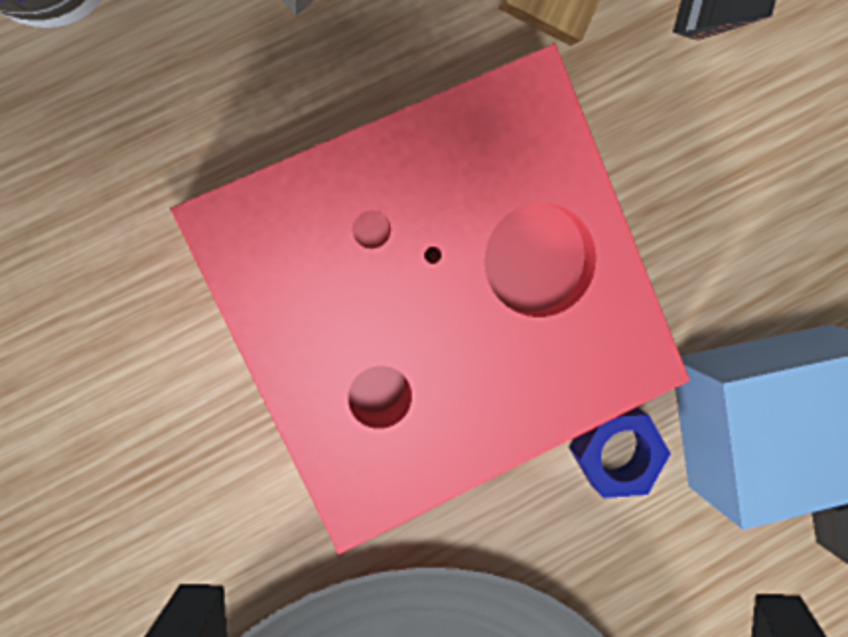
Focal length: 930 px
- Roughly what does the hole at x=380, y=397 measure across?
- 2.2 cm.
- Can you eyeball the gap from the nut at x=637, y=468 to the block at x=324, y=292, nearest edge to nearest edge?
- 0.5 cm.
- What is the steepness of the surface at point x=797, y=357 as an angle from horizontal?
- 89 degrees.
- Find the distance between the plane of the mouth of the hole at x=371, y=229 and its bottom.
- 0.7 cm.
